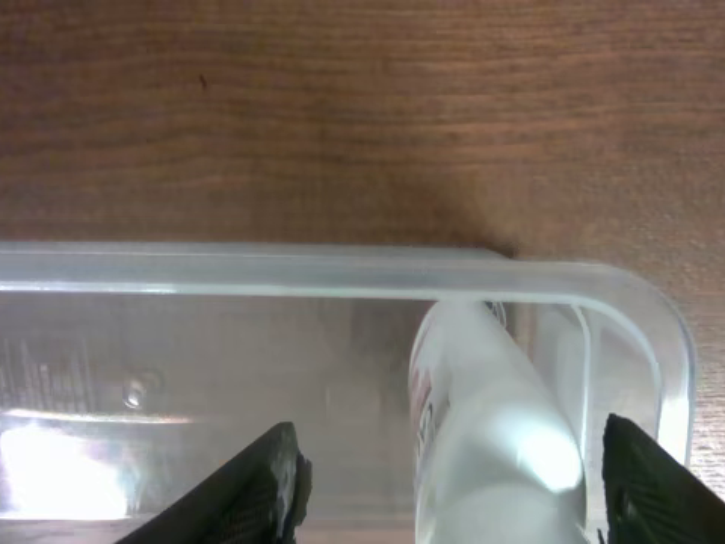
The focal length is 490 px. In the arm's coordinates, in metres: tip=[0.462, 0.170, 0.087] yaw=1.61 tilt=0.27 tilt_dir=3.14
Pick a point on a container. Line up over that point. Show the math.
Container: at (145, 348)
Where the gripper would land: (430, 332)
Gap right in the image ≈ -0.111 m
Gap up in the image ≈ -0.012 m
Image right, in the arm's axes = (cos(yaw), sin(yaw)) = (cos(1.61), sin(1.61)) = (-0.039, 0.999)
Image up, in the arm's axes = (-sin(yaw), cos(yaw)) = (-0.999, -0.039)
Move = gap right * image right + gap up * image up = -0.111 * (-0.039, 0.999) + (-0.012) * (-0.999, -0.039) = (0.016, -0.110) m
Goal = tip + move = (0.462, 0.170) + (0.016, -0.110) = (0.478, 0.060) m
Length of the move = sqrt(0.016^2 + (-0.110)^2) = 0.111 m
Already lined up (within 0.02 m)? 0.111 >= 0.02, so no
